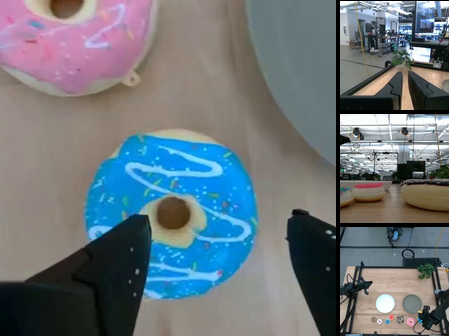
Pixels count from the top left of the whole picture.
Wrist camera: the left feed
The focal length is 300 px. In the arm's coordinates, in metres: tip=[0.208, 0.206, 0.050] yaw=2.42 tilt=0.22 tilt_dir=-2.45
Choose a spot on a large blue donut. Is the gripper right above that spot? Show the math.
Large blue donut: pixel (172, 214)
Where the gripper would land: (211, 201)
Error right in the image ≈ -0.018 m
Error up in the image ≈ -0.009 m
Image right, in the arm's axes = (cos(yaw), sin(yaw)) = (cos(2.42), sin(2.42)) = (-0.751, 0.661)
Image up, in the arm's axes = (-sin(yaw), cos(yaw)) = (-0.661, -0.751)
Move = error right × image right + error up × image up = -0.018 × (-0.751, 0.661) + (-0.009) × (-0.661, -0.751) = (0.019, -0.005) m
Target = tip + move = (0.208, 0.206) + (0.019, -0.005) = (0.227, 0.201) m
Distance to move = √(0.019² + (-0.005)²) = 0.01965 m
Lined up (within 0.02 m)? 0.01965 < 0.02, so yes
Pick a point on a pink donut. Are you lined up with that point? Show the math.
Pink donut: pixel (62, 37)
Where the gripper would land: (211, 201)
Error right in the image ≈ -0.064 m
Error up in the image ≈ 0.071 m
Image right, in the arm's axes = (cos(yaw), sin(yaw)) = (cos(2.42), sin(2.42)) = (-0.751, 0.661)
Image up, in the arm's axes = (-sin(yaw), cos(yaw)) = (-0.661, -0.751)
Move = error right × image right + error up × image up = -0.064 × (-0.751, 0.661) + 0.071 × (-0.661, -0.751) = (0.001, -0.096) m
Target = tip + move = (0.208, 0.206) + (0.001, -0.096) = (0.209, 0.110) m
Distance to move = √(0.001² + (-0.096)²) = 0.096 m
Lined up (within 0.02 m)? 0.096 ≥ 0.02, so no
